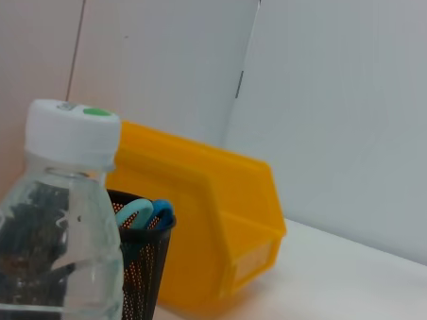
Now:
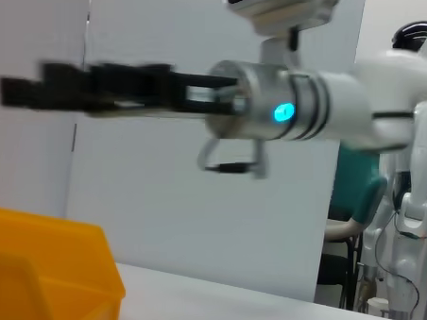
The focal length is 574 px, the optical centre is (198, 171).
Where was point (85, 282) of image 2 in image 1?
[248, 216]
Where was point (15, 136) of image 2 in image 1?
[190, 75]
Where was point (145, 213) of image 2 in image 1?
[303, 168]
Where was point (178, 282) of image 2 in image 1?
[329, 240]
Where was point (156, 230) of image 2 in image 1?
[311, 186]
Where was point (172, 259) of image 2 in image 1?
[325, 217]
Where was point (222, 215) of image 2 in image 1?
[385, 179]
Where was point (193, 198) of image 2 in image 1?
[355, 158]
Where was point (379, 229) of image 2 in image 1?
out of view
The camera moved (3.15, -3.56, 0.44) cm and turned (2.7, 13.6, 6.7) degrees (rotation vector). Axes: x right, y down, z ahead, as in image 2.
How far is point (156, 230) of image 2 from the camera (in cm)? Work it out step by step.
In image 1: (311, 186)
Lens distortion: small
Without the rotation = (311, 186) rotated by (-2.7, -13.6, -6.7) degrees = (176, 207)
Disparity in y = 207 − 230 = -23 px
Pixels from centre = 207 − 171 = 36 px
Depth = (focal length × move down − pixels from centre × move ahead) ÷ disparity = (574 × (-3.56) − 36 × 0.44) ÷ (-23) = (-2043.44 − 15.84) ÷ (-23) = -2059.28 ÷ (-23) = 89.5 cm
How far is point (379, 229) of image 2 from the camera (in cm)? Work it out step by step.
In image 1: out of view, so can't triangulate
Depth by eye ≈ 223.6 cm
